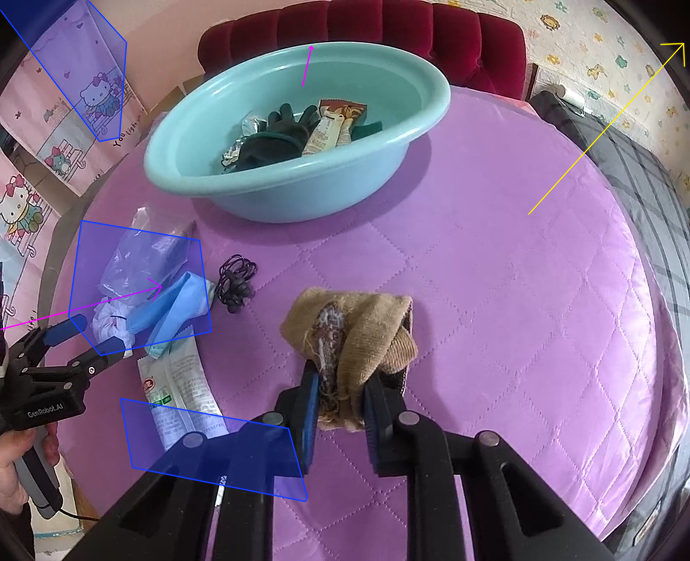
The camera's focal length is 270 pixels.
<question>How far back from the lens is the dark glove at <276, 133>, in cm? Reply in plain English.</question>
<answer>The camera depth at the dark glove at <276, 133> is 20.9cm.</answer>
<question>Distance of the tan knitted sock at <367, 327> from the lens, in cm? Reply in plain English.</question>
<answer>The estimated depth of the tan knitted sock at <367, 327> from the camera is 11.4cm.</answer>
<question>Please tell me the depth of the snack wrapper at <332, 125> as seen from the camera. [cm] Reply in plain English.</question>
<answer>In camera coordinates, the snack wrapper at <332, 125> has a depth of 22.4cm.</answer>
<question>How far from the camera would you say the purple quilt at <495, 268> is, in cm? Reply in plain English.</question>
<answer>The purple quilt at <495, 268> is at a depth of 18.1cm.</answer>
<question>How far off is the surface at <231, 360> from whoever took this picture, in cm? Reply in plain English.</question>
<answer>The camera sees the surface at <231, 360> at a depth of 18.7cm.</answer>
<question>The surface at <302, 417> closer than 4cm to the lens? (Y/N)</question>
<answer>N</answer>
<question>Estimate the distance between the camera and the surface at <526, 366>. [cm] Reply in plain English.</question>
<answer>The surface at <526, 366> has a depth from the camera of 15.1cm.</answer>
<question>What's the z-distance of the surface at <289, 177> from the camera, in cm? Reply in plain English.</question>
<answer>The estimated depth of the surface at <289, 177> from the camera is 11.9cm.</answer>
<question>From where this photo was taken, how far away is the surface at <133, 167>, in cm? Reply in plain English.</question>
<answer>Along the camera's viewing axis, the surface at <133, 167> is 30.2cm out.</answer>
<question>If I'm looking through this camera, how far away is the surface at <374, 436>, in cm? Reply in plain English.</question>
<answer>Along the camera's viewing axis, the surface at <374, 436> is 7.8cm out.</answer>
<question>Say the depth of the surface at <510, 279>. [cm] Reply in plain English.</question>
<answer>Looking through the camera, the surface at <510, 279> is about 17.5cm away.</answer>
